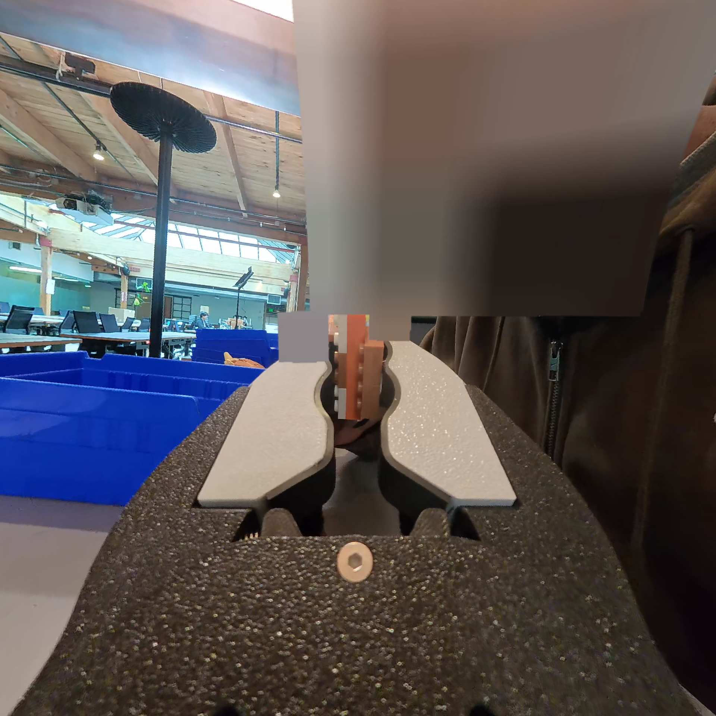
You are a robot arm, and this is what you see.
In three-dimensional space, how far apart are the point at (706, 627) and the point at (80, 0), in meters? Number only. 3.02
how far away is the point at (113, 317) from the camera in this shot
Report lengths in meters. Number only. 4.49
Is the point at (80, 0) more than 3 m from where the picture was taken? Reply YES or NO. NO
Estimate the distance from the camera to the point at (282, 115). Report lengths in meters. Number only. 3.42
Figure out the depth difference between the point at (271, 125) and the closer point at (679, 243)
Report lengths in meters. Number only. 3.42
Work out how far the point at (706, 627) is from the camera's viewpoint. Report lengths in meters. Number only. 0.15
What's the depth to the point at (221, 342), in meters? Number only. 0.91
